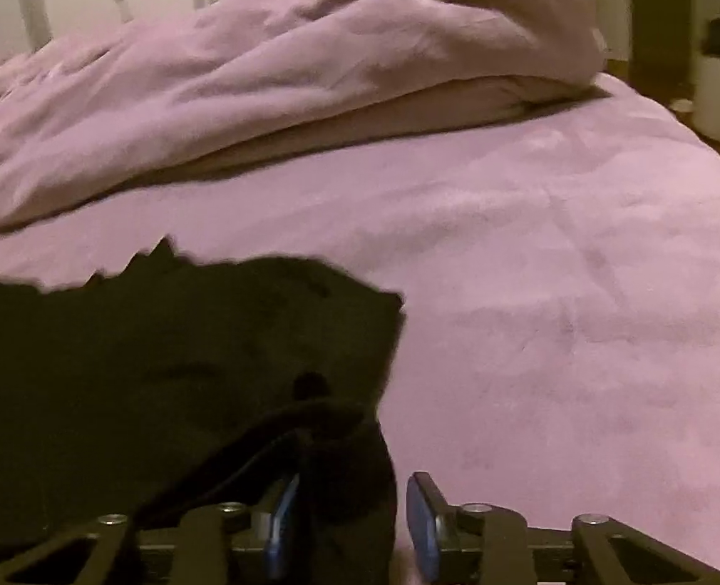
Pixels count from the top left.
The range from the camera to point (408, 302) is 275 mm.
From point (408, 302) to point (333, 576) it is 164 mm.
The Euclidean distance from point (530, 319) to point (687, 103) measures 2463 mm.
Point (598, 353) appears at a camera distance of 223 mm.
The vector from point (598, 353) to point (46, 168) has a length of 598 mm.
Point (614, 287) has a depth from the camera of 258 mm.
